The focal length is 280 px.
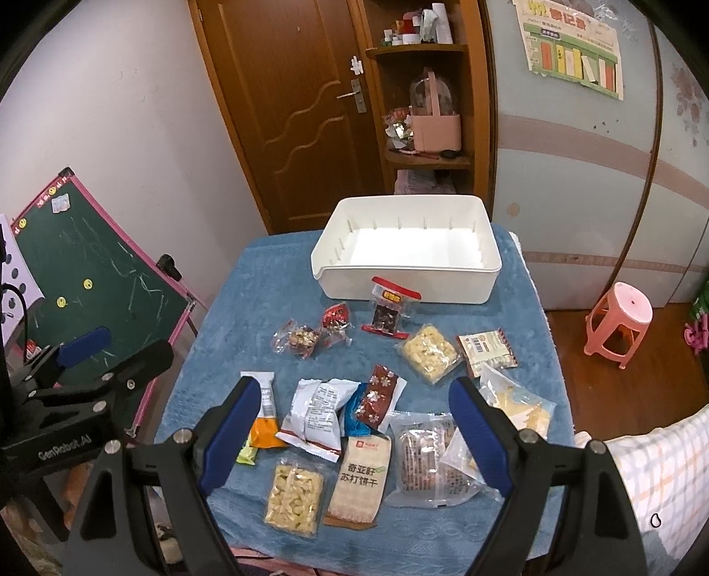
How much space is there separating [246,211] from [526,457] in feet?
5.88

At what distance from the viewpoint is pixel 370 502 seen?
24.2cm

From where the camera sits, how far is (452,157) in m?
0.84

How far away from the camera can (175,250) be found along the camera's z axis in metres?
1.05

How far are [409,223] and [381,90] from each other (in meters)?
0.97

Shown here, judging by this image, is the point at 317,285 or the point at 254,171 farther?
the point at 254,171

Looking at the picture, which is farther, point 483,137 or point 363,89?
point 363,89

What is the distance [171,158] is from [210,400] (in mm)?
1156

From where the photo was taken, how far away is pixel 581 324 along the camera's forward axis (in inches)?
40.53

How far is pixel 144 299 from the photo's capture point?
2.139 ft

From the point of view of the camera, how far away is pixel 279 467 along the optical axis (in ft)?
0.91

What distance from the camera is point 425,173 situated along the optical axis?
1183 millimetres

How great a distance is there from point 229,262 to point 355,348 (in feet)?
4.21

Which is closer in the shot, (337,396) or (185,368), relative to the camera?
(337,396)

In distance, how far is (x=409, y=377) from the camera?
36.7 cm

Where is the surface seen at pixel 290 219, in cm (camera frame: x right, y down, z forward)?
(-42.7, -46.7, 177.7)

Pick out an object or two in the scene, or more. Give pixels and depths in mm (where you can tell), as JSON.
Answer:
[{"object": "pink stool", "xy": [621, 318]}, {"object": "white pouch", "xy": [317, 412], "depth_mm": 305}, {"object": "red-topped bag", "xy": [392, 304], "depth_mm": 415}, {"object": "empty white bin", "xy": [406, 252], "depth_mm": 564}, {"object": "blue cloth-covered table", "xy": [246, 300], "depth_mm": 550}, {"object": "cracker pack", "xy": [361, 479], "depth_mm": 265}]

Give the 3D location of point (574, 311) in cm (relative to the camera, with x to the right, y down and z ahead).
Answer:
(115.5, 10.2, 109.0)
